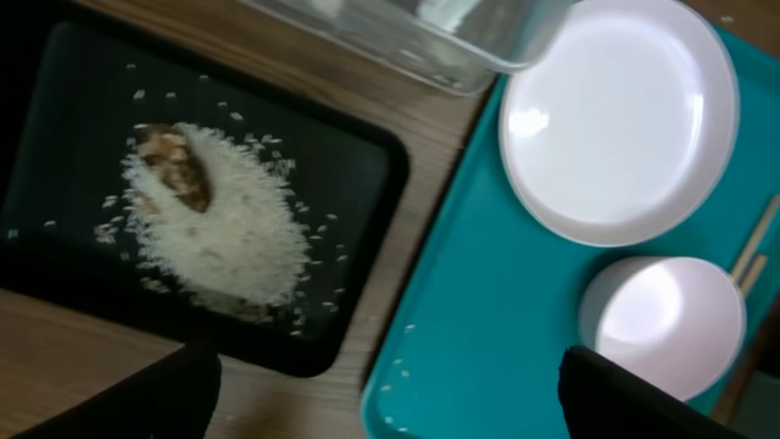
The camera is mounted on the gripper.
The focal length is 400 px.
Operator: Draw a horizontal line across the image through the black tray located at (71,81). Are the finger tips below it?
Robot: yes
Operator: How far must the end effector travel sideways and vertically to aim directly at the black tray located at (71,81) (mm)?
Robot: 218 to the left, 40 up
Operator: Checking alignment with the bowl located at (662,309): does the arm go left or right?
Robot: right
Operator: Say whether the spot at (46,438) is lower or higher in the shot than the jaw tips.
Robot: lower
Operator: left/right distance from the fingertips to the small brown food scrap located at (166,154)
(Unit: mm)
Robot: 151 to the left
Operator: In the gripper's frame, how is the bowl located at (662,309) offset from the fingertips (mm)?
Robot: 237 to the right, 148 down, 204 forward
